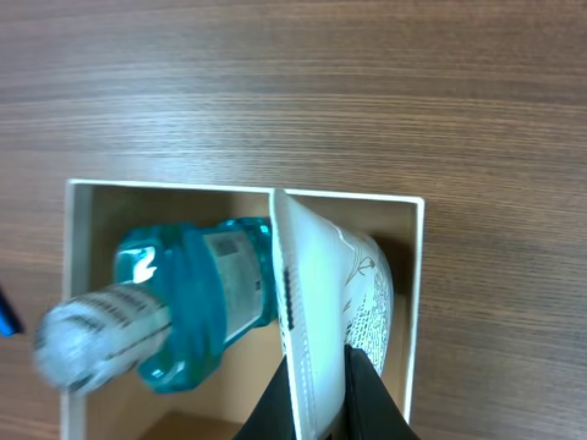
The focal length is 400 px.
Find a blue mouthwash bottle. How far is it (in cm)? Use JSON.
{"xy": [190, 295], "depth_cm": 16.9}
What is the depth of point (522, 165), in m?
0.268
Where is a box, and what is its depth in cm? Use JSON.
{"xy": [122, 413], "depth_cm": 26.0}
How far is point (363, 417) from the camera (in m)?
0.061
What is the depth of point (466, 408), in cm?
27.9
